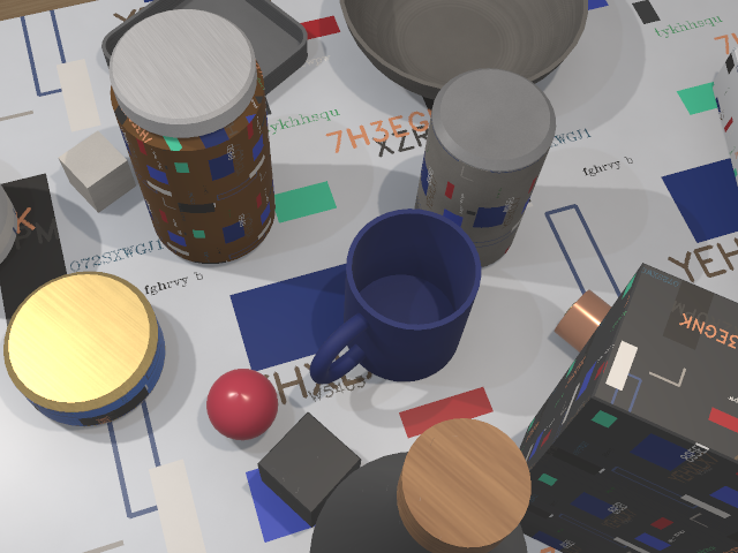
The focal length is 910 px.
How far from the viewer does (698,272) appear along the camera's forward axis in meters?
0.579

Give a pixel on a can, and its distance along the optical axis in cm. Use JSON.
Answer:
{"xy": [84, 348], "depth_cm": 50.1}

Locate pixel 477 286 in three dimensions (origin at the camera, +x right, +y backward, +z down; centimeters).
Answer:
(5.7, -47.8, 0.5)

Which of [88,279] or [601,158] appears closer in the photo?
[88,279]

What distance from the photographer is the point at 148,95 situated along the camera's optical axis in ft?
1.436

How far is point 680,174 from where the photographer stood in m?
0.611

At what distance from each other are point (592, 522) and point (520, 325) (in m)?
0.154

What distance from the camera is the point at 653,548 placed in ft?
1.388

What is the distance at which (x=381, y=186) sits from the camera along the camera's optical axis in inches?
23.49

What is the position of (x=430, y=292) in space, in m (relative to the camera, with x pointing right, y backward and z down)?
(0.038, -0.560, 0.010)

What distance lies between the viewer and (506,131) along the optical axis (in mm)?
472

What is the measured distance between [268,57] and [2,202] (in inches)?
8.16

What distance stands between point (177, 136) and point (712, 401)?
27.2 cm

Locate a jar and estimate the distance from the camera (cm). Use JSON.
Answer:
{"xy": [196, 133], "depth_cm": 44.1}

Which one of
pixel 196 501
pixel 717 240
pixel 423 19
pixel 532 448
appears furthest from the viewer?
pixel 423 19

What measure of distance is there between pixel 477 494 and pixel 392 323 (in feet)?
0.852

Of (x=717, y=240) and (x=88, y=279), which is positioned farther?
(x=717, y=240)

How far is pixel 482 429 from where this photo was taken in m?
0.216

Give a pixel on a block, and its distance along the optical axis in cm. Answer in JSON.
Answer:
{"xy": [307, 467], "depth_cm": 47.4}

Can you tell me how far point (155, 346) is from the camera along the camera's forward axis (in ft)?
1.663
